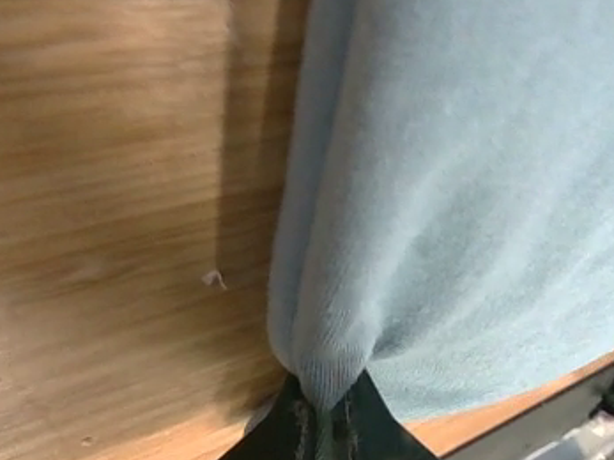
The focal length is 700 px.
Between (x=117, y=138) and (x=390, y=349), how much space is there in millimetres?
81

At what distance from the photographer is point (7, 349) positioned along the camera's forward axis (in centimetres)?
9.1

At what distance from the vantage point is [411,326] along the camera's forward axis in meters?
0.136

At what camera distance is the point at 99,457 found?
0.129m

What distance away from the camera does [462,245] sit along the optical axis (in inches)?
4.86

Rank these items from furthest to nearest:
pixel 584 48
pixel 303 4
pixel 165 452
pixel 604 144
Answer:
pixel 165 452
pixel 604 144
pixel 584 48
pixel 303 4

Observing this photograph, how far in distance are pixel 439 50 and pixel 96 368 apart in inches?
2.66

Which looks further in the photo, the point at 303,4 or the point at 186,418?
the point at 186,418

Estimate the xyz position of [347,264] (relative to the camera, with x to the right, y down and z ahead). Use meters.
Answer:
(0.006, 0.005, 0.105)

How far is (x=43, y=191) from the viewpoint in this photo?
7.6 centimetres

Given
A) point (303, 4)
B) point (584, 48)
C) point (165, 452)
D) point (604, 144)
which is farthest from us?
point (165, 452)

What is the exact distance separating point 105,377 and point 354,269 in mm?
43

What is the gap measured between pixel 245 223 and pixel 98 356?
3.0cm

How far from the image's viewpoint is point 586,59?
99mm

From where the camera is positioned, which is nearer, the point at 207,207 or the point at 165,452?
the point at 207,207

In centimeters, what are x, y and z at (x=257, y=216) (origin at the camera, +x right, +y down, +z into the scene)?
(-0.7, -0.2, 9.9)

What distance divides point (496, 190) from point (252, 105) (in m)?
0.050

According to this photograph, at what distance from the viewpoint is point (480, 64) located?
0.089 metres

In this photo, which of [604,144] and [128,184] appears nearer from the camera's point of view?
[128,184]

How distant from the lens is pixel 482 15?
82 mm

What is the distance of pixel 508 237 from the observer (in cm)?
12.9

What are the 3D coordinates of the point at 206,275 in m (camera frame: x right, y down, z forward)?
(-0.015, 0.007, 0.103)

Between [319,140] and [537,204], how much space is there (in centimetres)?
5.3
